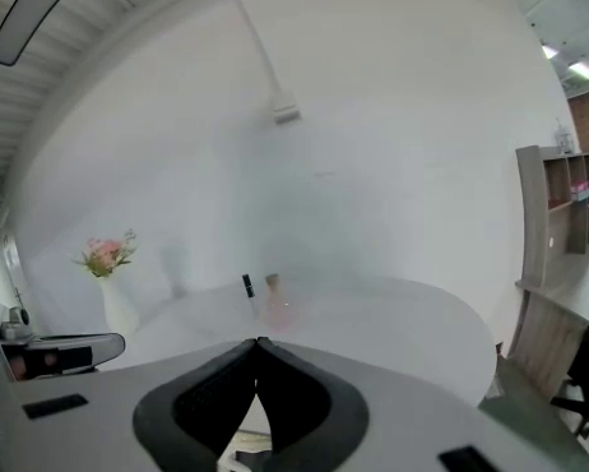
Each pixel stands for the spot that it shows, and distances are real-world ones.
**Question:** How far is the point at <93, 342> located from the point at <219, 186>?
**Answer:** 62.0 cm

**Question:** What is the true 3D distance from the point at <355, 350> to the point at <378, 119>?
**Answer:** 68.8 cm

**Question:** So which is further, the point at <355, 350> or the point at <378, 119>?
**Answer:** the point at <378, 119>

